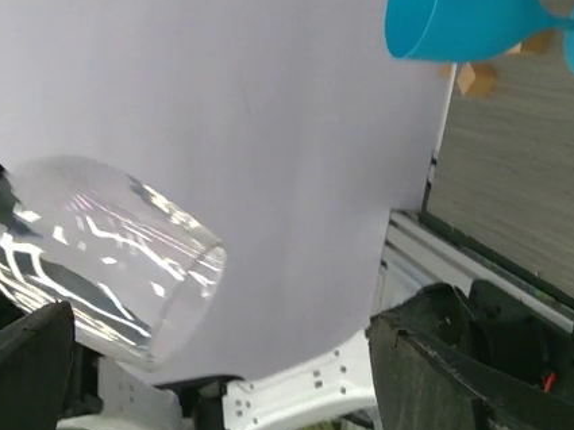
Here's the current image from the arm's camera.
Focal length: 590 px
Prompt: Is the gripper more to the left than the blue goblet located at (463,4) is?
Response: Yes

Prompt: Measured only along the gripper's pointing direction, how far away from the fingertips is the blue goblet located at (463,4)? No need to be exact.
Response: Approximately 30 cm

